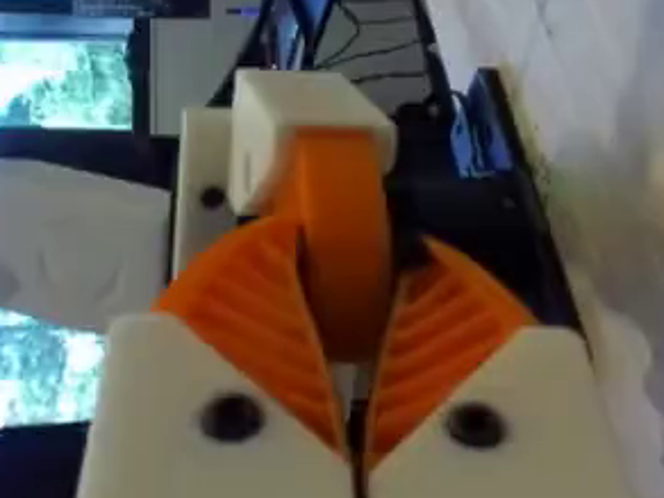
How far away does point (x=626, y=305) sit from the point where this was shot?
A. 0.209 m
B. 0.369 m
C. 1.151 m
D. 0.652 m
B. 0.369 m
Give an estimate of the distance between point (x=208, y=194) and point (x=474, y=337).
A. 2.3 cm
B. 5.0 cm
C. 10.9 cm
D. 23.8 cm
C. 10.9 cm
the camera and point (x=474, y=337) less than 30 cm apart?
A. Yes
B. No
A. Yes
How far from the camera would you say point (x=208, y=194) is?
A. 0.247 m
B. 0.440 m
A. 0.247 m
